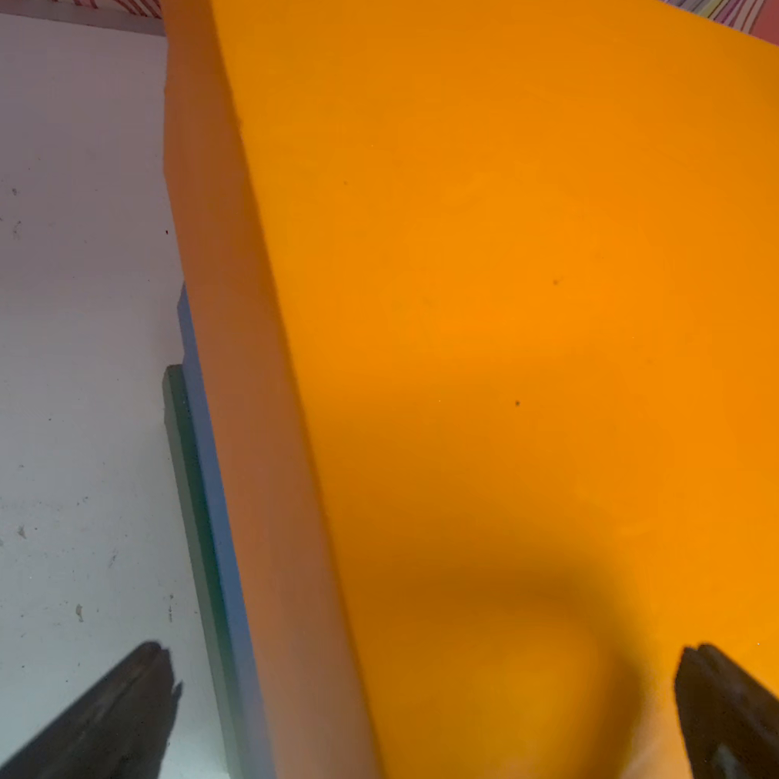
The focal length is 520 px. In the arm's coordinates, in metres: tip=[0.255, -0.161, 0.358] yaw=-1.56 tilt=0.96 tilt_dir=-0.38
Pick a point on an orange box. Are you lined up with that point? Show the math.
Orange box: at (613, 412)
Spot straight below the gripper: (417, 672)
Gap right in the picture ≈ 0.042 m
Gap up in the picture ≈ 0.050 m
Picture right, in the arm's axes = (cos(yaw), sin(yaw)) = (cos(-1.56), sin(-1.56)) = (0.011, -1.000)
Picture up, in the arm's axes = (-sin(yaw), cos(yaw)) = (1.000, 0.011)
Move = gap right × picture right + gap up × picture up = 0.042 × (0.011, -1.000) + 0.050 × (1.000, 0.011) = (0.050, -0.041) m
New position = tip + move = (0.255, -0.161) + (0.050, -0.041) = (0.305, -0.202) m
Distance to move = √(0.050² + (-0.041)²) = 0.065 m
Lined up (within 0.02 m)? 0.065 ≥ 0.02, so no
